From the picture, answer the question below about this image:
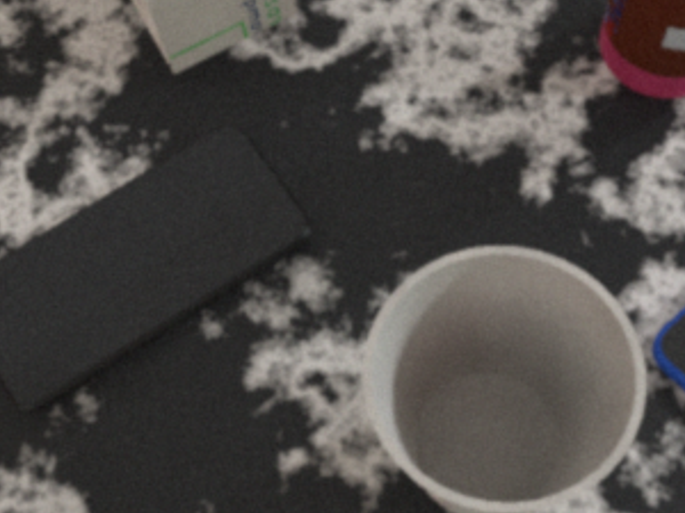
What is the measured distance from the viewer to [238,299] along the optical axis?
419 millimetres

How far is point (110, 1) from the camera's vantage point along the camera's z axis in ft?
1.607

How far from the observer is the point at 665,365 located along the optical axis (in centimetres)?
38.6

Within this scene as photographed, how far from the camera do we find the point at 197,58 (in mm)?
467

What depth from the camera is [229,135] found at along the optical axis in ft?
1.454

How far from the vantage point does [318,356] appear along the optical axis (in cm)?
40.6

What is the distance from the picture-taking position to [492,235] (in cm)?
42.2

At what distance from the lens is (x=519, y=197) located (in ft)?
1.406
